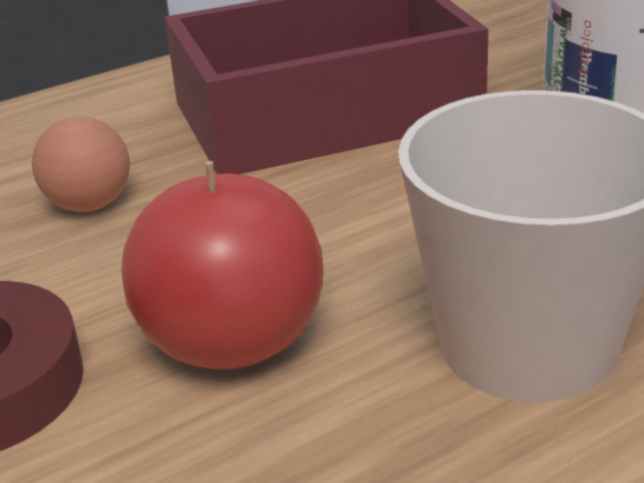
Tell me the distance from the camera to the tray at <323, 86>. ~18.5 in
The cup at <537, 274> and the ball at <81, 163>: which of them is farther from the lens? the ball
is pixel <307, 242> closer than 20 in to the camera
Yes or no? yes
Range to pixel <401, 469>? ~12.5 in
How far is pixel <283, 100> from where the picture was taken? ~18.4 in
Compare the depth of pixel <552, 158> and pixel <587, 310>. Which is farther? pixel <552, 158>
